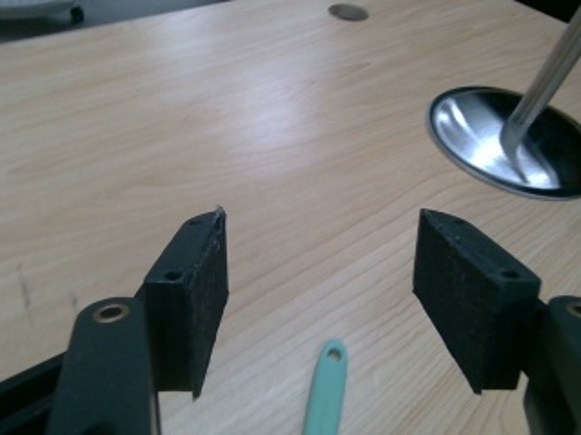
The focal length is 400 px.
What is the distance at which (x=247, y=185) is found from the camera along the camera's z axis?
27.3 cm

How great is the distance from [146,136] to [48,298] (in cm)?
13.9

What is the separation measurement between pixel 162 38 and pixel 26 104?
0.148 meters

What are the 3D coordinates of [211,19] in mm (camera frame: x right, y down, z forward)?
(-87, -218, 429)

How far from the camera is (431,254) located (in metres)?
0.094

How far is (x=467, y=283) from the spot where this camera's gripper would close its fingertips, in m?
0.045

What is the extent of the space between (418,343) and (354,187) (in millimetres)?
116

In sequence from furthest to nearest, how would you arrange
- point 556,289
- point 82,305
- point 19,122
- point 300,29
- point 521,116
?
point 300,29, point 521,116, point 19,122, point 556,289, point 82,305

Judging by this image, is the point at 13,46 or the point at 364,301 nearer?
the point at 364,301

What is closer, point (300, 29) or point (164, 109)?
point (164, 109)

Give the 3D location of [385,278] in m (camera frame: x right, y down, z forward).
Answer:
(0.056, 0.036, 0.234)

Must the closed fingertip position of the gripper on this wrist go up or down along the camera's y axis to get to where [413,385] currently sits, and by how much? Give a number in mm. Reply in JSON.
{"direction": "down", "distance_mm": 75}

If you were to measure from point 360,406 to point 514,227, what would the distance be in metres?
0.168

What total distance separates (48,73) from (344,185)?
0.275m

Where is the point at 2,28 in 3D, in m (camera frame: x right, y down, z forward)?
(-1.117, -0.737, 1.494)

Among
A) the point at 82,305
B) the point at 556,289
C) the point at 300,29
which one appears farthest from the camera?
the point at 300,29

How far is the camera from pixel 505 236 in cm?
26.4

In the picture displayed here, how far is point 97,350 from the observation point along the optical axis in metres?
0.058

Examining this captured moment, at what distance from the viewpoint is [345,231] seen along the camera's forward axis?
0.254 meters

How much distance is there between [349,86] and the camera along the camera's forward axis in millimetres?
367

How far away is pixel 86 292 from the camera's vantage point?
21.0cm

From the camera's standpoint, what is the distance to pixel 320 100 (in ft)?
1.136

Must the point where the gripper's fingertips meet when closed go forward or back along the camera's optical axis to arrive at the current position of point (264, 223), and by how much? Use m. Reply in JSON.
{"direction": "forward", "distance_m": 0.138}

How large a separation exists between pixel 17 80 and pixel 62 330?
246mm

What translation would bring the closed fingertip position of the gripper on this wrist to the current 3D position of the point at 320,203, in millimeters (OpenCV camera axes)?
(13, -17, 153)

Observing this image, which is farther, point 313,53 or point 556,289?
point 313,53

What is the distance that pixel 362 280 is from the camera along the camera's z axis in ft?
0.759
